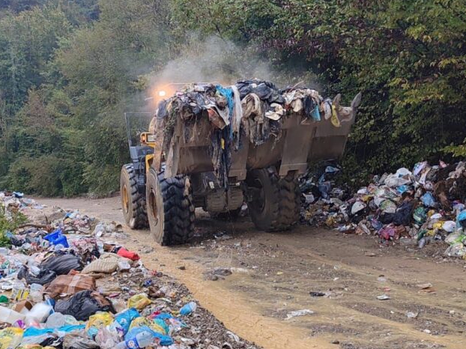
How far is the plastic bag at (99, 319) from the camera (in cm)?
520.7
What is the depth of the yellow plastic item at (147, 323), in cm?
509.4
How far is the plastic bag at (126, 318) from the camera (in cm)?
530.9
